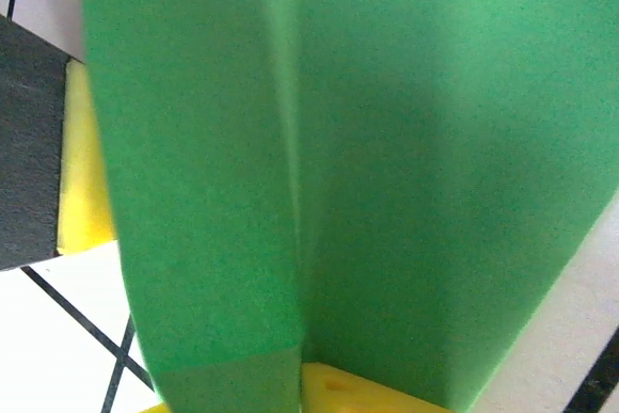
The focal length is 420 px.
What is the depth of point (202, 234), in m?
0.087
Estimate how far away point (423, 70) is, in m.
0.076
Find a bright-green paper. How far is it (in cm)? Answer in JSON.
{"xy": [364, 162], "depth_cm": 8.4}
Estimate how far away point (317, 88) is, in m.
0.088
